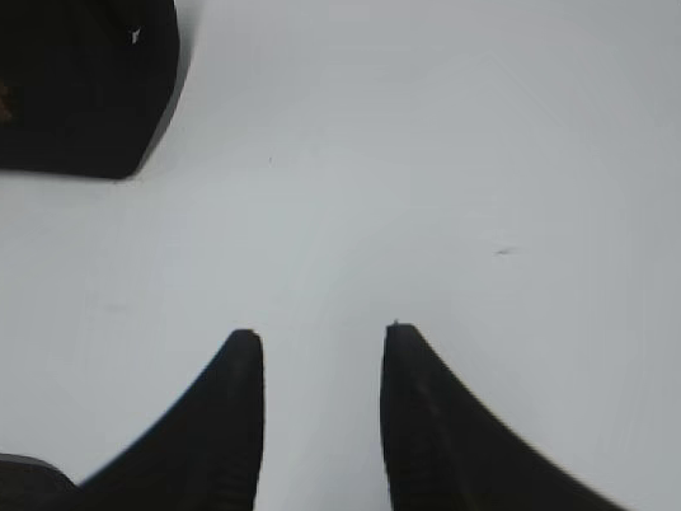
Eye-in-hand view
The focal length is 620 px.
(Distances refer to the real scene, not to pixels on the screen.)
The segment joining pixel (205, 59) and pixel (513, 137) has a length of 23.7 cm.
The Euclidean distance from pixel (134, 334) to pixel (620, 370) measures 27.6 cm.
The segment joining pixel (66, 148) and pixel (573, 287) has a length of 32.8 cm.
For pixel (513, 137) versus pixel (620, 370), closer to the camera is pixel (620, 370).
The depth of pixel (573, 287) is 38.0 cm.
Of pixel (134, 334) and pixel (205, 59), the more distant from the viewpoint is pixel (205, 59).
